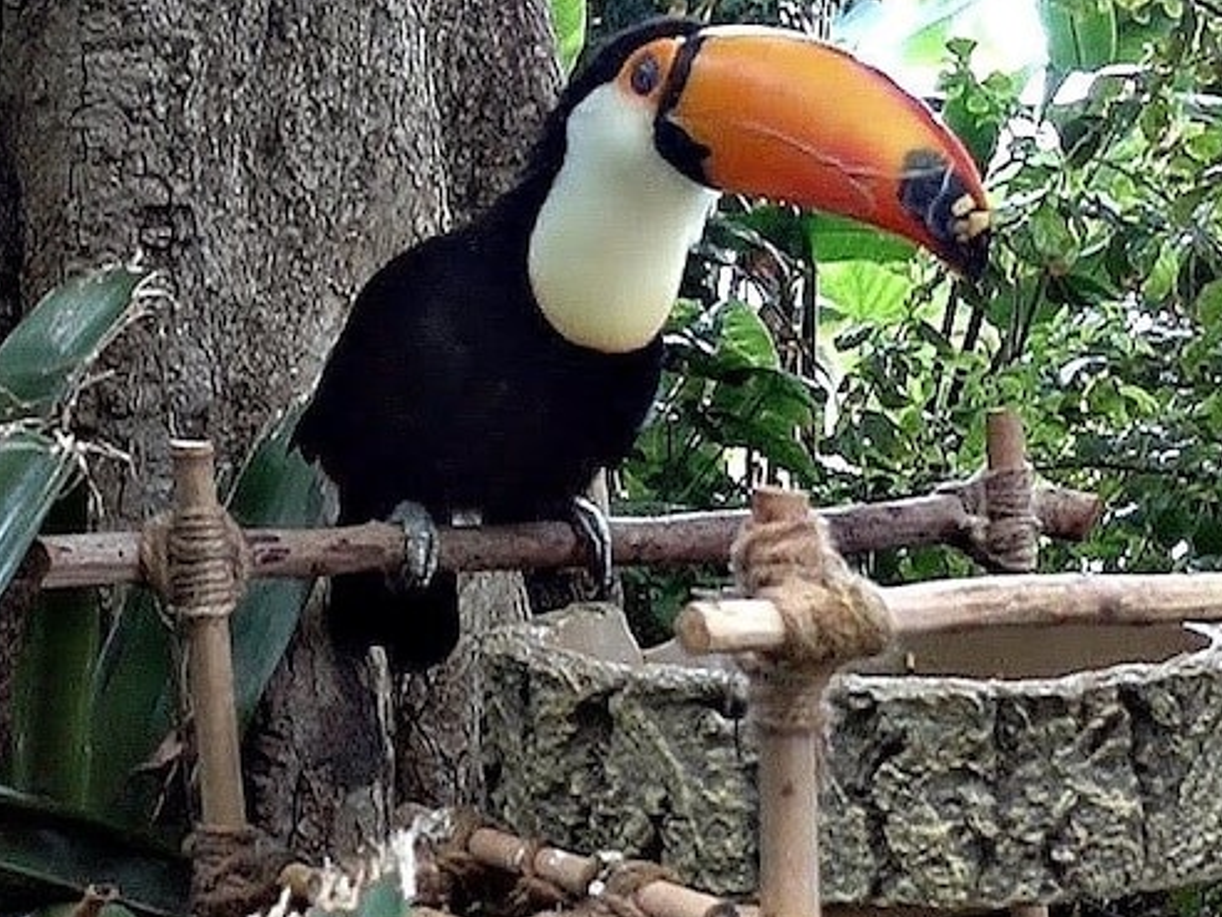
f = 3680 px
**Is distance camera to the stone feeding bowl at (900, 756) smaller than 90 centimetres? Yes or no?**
No.

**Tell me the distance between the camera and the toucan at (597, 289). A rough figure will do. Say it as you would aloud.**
One hundred ninety-eight centimetres.

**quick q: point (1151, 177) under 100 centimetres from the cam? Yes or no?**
No.

